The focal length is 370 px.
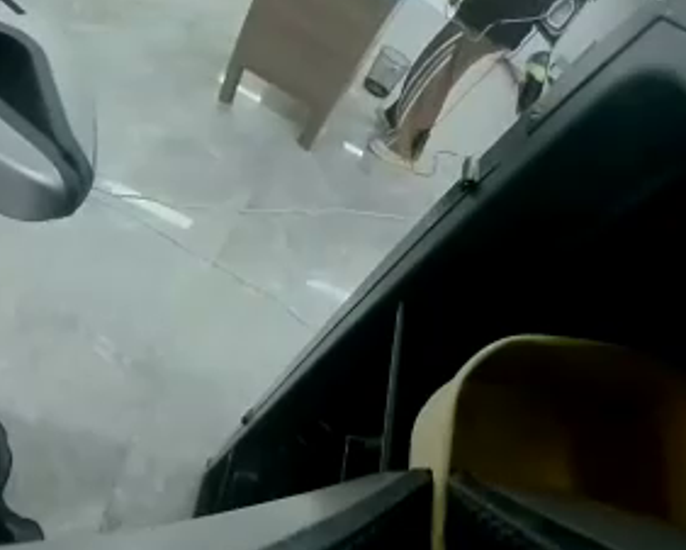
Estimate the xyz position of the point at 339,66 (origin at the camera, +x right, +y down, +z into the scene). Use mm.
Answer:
(-43, -777, 1318)

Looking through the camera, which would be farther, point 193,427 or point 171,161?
point 171,161

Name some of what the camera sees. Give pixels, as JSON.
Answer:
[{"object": "yellow container", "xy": [602, 434]}]

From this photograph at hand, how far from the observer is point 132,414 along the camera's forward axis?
0.835m

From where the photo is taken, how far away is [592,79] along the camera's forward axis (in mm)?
94

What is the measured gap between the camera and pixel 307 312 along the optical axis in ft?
3.928

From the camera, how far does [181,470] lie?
31.90 inches

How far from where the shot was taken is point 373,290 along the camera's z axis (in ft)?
0.654

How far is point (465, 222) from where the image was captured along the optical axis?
13.6 centimetres

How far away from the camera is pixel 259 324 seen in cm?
110.5

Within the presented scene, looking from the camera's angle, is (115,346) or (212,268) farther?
(212,268)

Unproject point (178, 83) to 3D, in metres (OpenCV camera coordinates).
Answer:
(-0.704, -0.778, 1.463)

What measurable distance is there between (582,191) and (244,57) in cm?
158.2

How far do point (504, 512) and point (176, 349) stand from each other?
1.021 m

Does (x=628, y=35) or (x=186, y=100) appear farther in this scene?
(x=186, y=100)

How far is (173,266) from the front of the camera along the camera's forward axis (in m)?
1.077

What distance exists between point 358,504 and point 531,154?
0.389 ft

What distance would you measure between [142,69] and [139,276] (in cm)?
95.8
